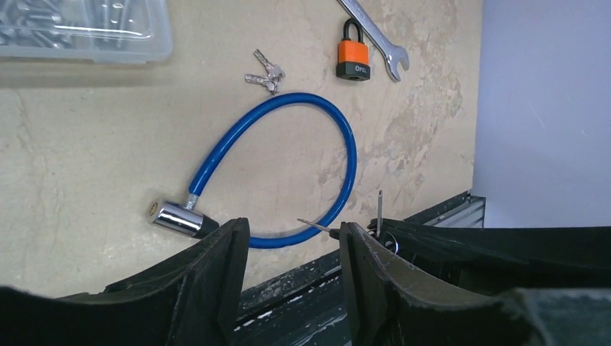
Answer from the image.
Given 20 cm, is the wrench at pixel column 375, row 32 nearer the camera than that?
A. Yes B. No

B.

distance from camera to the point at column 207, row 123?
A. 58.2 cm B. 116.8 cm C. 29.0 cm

C.

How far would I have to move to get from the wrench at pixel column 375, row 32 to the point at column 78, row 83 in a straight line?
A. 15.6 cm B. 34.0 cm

B.

